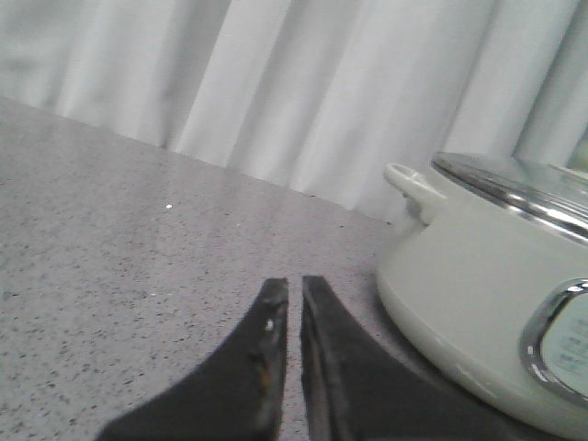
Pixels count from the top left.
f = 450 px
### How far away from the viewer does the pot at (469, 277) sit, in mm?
Somewhere near 314 millimetres.

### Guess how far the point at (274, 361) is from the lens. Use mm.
The point at (274, 361) sits about 74 millimetres away.

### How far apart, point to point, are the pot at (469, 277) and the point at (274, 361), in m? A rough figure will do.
It comes to 0.27 metres.

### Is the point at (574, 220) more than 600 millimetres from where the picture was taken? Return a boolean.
False

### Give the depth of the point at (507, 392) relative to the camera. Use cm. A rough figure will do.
Maybe 30 centimetres.

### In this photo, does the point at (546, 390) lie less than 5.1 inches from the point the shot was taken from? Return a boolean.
False

